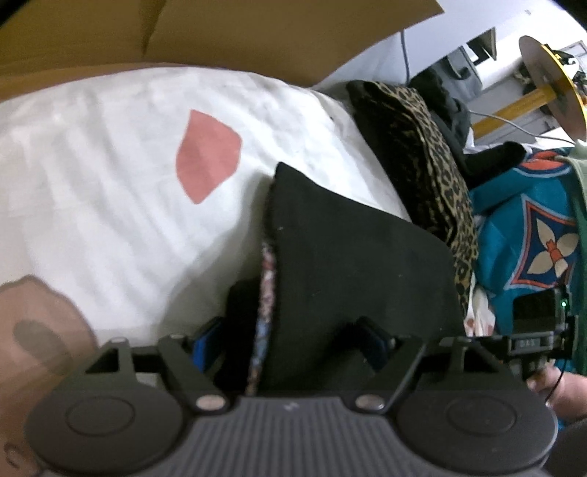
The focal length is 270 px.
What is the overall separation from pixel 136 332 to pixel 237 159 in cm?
14.3

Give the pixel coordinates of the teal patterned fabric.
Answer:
(532,239)

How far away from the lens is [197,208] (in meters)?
0.160

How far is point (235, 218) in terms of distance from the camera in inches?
6.94

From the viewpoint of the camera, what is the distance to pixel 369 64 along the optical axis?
1.017 ft

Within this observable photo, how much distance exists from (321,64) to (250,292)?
11.31 inches

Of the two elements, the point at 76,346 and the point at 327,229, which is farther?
the point at 327,229

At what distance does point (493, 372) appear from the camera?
0.062 metres

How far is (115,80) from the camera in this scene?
5.44 inches

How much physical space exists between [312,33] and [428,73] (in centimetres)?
33.9

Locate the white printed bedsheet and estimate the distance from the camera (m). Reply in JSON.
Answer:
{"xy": [110, 165], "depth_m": 0.129}

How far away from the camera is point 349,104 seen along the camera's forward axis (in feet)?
1.096

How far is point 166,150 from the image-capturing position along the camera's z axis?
0.156 meters

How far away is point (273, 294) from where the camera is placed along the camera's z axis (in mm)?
133

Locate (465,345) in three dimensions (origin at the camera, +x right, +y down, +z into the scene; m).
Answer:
(0.062, 0.031, 0.081)

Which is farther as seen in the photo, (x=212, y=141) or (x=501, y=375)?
(x=212, y=141)

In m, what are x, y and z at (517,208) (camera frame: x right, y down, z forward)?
(0.416, -0.098, 0.369)

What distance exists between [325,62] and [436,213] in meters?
0.228

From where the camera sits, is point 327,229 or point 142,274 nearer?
point 142,274
